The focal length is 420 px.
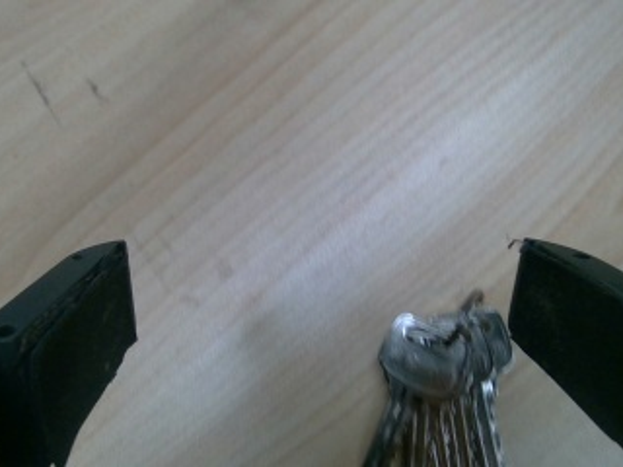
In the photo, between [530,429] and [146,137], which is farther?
[146,137]

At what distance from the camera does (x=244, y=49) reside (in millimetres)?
171

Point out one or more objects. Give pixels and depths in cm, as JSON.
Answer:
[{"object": "keys", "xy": [442, 388], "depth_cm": 13.3}]

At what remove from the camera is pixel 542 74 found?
156 mm

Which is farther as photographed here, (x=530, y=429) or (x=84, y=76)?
(x=84, y=76)

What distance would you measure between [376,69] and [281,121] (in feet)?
0.14

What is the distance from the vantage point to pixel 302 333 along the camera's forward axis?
0.14 m

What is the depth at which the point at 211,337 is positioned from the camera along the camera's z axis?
0.14m

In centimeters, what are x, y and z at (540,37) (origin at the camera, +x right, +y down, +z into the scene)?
(8.2, -7.1, 15.9)

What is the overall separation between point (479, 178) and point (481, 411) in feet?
0.25

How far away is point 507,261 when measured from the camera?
5.58 inches

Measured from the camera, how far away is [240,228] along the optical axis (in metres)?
0.15

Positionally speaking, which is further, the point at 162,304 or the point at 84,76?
the point at 84,76

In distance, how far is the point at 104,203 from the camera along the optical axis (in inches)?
6.36

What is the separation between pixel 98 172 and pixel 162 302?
0.203ft

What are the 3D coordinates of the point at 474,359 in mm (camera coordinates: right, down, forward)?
(49, 39, 134)

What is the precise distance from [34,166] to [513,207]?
0.19 m

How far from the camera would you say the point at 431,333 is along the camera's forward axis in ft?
0.45
